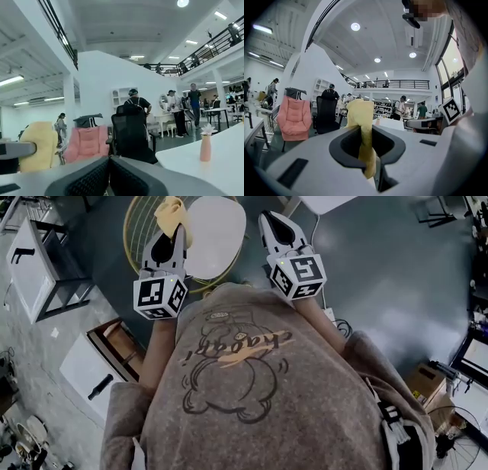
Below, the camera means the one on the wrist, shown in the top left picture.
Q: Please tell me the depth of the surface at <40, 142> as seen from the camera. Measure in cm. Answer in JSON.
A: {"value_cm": 17.3}
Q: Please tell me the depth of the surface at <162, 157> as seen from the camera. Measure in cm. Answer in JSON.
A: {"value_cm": 52.8}
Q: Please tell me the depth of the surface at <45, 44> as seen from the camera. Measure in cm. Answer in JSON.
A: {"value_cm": 138.7}
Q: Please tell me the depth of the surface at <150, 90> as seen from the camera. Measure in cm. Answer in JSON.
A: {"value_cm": 395.3}
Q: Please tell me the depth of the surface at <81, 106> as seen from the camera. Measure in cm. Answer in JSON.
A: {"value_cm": 329.9}
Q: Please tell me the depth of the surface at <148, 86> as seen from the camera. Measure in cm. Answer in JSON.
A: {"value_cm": 397.3}
